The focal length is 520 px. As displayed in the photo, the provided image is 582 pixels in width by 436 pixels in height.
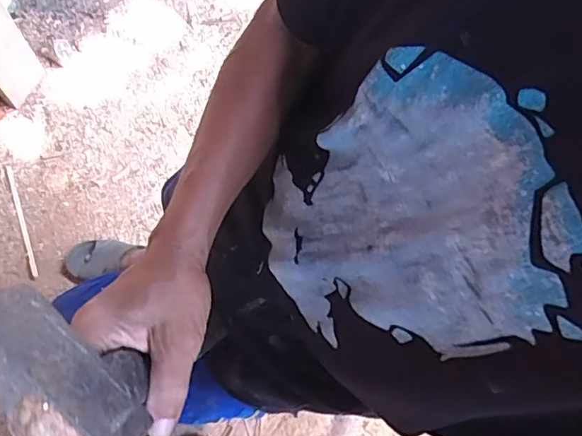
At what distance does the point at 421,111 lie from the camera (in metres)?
0.275

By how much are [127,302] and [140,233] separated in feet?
3.375

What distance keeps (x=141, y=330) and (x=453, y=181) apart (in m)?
0.207

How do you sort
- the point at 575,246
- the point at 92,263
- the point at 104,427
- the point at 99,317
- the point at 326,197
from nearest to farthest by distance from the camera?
the point at 575,246 < the point at 104,427 < the point at 99,317 < the point at 326,197 < the point at 92,263

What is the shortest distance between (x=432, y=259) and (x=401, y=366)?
0.086 m

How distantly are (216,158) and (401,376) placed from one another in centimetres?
18.7

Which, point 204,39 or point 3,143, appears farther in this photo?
point 204,39

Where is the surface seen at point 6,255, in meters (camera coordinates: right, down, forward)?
(-0.695, 0.094, 1.211)

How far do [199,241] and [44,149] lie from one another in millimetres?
1132

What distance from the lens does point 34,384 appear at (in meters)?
0.236

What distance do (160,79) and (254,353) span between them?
3.740 ft

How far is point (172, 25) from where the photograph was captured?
4.941ft

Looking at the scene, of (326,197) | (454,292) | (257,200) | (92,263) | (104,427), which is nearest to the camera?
(104,427)

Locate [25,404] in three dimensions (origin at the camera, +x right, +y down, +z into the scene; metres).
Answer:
(-0.121, 0.085, 0.233)

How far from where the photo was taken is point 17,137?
51.13 inches

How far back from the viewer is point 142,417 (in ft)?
0.927

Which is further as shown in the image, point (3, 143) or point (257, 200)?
point (3, 143)

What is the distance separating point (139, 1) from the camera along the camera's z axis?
1499mm

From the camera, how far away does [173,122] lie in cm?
143.9

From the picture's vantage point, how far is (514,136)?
0.805ft

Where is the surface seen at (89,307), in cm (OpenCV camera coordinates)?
(-13.0, 5.8, 33.0)

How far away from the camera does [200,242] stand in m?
0.371

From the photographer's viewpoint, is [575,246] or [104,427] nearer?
[575,246]
